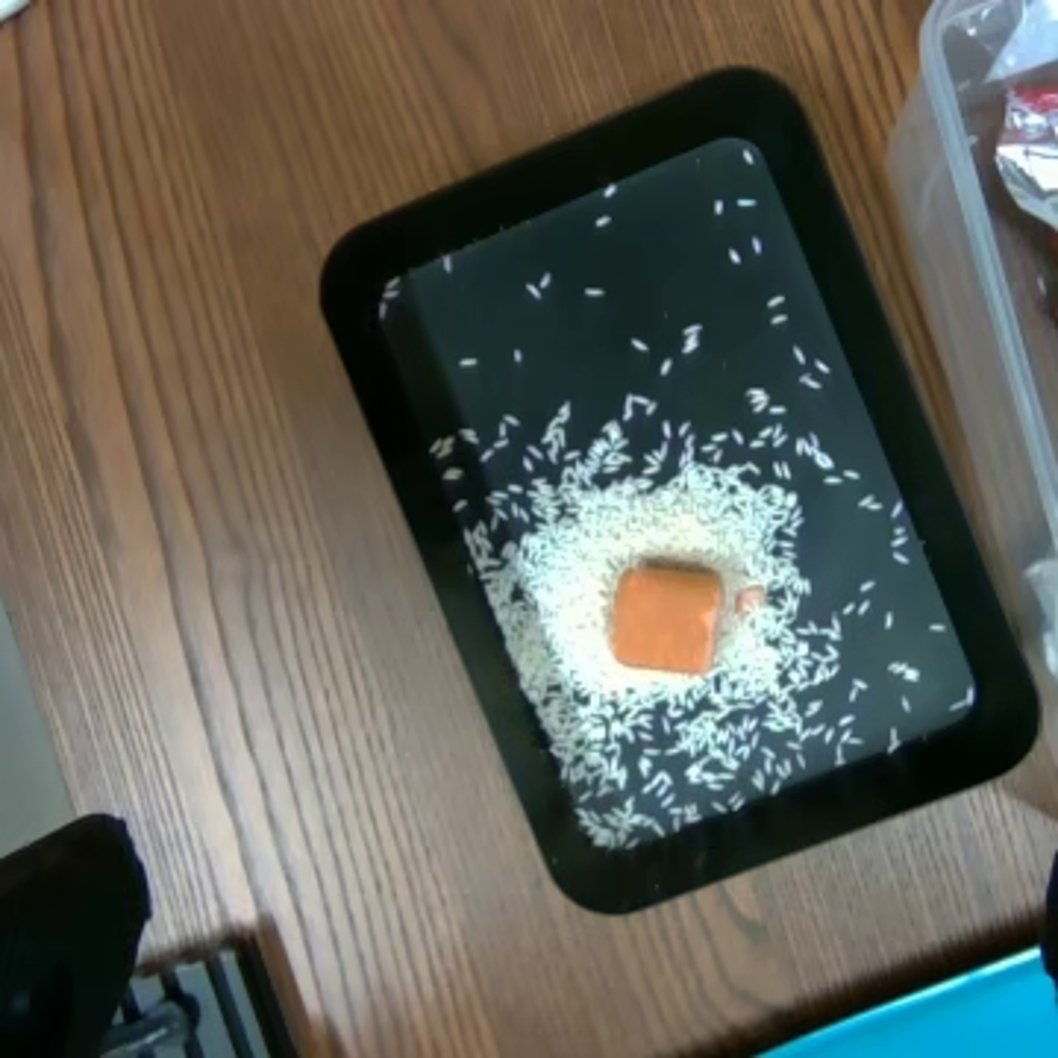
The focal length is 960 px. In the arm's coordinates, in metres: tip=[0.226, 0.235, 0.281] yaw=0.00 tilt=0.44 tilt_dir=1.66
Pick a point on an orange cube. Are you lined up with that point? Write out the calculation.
Orange cube: at (668, 601)
Spot straight below the gripper: (624, 611)
Error right in the picture ≈ 0.016 m
Error up in the picture ≈ 0.004 m
Picture right, in the arm's axes = (cos(yaw), sin(yaw)) = (cos(0.00), sin(0.00)) = (1.000, 0.000)
Picture up, in the arm's axes = (-sin(yaw), cos(yaw)) = (0.000, 1.000)
Move = error right · picture right + error up · picture up = 0.016 · (1.000, 0.000) + 0.004 · (0.000, 1.000) = (0.016, 0.004) m
New position = tip + move = (0.226, 0.235) + (0.016, 0.004) = (0.242, 0.239) m
Length of the move = √(0.016² + 0.004²) = 0.016 m
Lined up (within 0.02 m)? 0.016 < 0.02, so yes
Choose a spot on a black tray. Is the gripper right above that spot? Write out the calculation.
Black tray: at (733, 107)
Spot straight below the gripper: (624, 611)
Error right in the picture ≈ 0.041 m
Error up in the picture ≈ 0.193 m
Picture right, in the arm's axes = (cos(yaw), sin(yaw)) = (cos(0.00), sin(0.00)) = (1.000, 0.000)
Picture up, in the arm's axes = (-sin(yaw), cos(yaw)) = (0.000, 1.000)
Move = error right · picture right + error up · picture up = 0.041 · (1.000, 0.000) + 0.193 · (0.000, 1.000) = (0.041, 0.193) m
New position = tip + move = (0.226, 0.235) + (0.041, 0.193) = (0.267, 0.428) m
Length of the move = √(0.041² + 0.193²) = 0.197 m
Lined up (within 0.02 m)? 0.197 ≥ 0.02, so no
